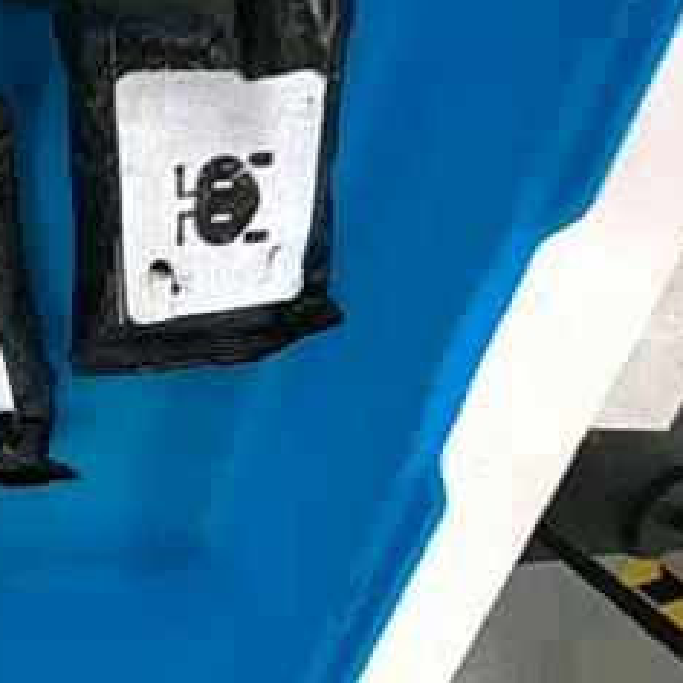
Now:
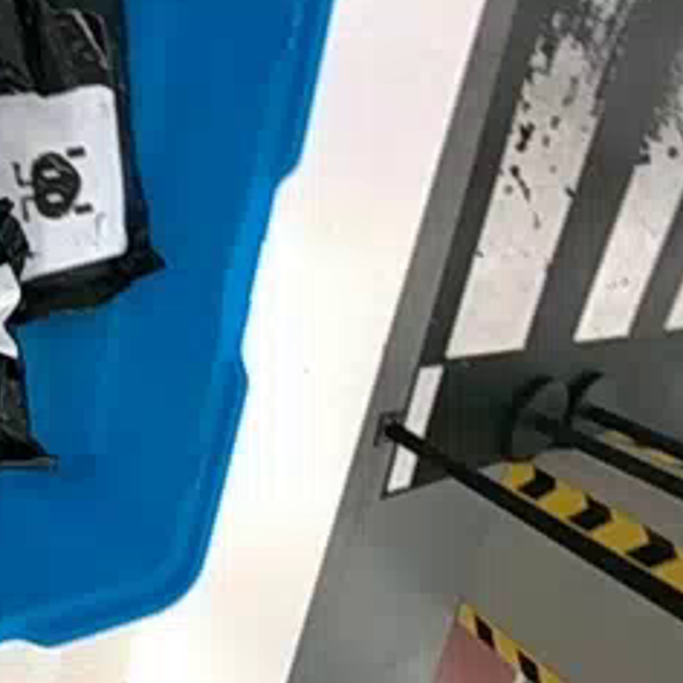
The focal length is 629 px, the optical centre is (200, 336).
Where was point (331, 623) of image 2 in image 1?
out of view
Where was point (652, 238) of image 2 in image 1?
out of view
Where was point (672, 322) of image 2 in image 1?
out of view
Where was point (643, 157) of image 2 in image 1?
out of view
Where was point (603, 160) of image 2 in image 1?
out of view
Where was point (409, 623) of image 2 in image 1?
out of view
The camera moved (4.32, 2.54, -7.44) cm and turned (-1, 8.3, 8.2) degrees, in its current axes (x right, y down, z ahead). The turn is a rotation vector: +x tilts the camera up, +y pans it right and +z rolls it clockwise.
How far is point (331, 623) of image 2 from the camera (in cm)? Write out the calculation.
In image 1: out of view, so can't triangulate
Depth by eye ≈ 202.0 cm
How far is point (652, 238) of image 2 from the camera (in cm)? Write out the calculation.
In image 1: out of view, so can't triangulate
Depth by eye ≈ 225.4 cm
